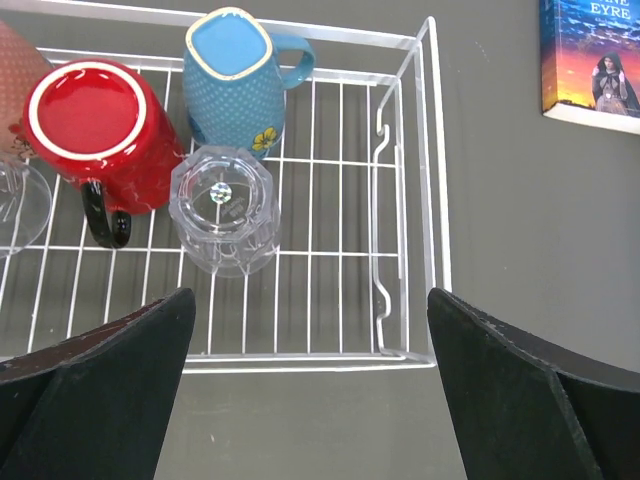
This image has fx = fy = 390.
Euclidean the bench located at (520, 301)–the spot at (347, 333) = 185 mm
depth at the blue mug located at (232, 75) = 246 mm
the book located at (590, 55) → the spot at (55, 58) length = 571 mm
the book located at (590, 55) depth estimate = 449 mm
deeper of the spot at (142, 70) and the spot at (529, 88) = The spot at (529, 88)
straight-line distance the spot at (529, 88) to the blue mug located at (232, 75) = 377 mm
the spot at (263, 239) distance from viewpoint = 272 mm
